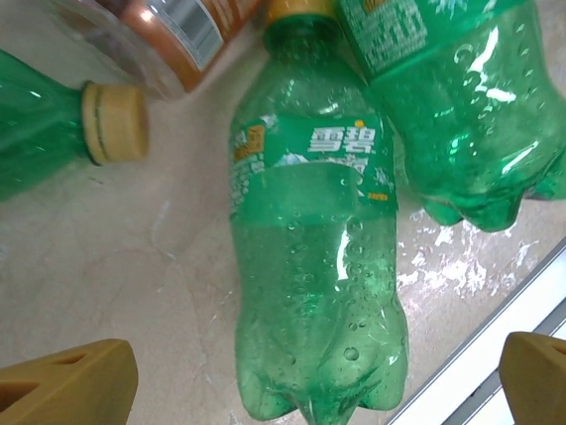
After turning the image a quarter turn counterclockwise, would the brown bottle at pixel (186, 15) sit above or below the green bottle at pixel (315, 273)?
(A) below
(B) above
A
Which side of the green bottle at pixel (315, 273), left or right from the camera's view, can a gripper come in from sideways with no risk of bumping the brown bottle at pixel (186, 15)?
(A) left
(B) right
B
